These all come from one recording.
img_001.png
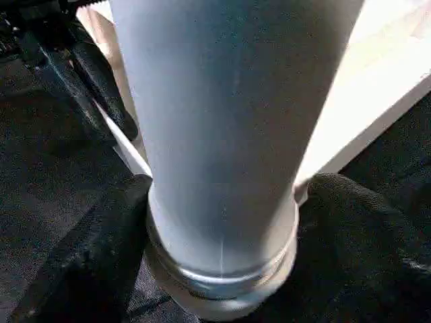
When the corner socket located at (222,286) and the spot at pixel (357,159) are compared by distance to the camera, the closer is the corner socket located at (222,286).
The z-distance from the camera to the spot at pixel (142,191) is 89 mm.
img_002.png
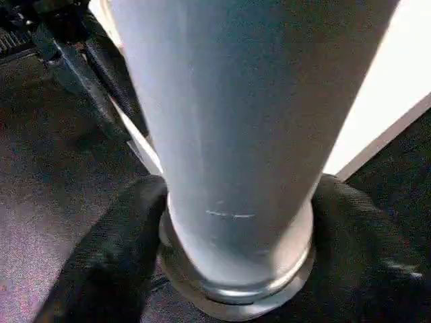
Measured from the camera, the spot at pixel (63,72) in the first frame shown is 142 mm away.
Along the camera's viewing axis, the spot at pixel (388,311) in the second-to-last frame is 60 mm out.
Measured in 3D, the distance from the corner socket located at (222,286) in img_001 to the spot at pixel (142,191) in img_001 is 40 mm.
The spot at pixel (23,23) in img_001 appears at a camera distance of 138 mm.
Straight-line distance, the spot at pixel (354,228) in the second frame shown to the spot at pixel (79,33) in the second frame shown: 165 mm.
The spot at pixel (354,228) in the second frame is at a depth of 72 mm.
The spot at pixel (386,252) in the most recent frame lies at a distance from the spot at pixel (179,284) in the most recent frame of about 60 mm.
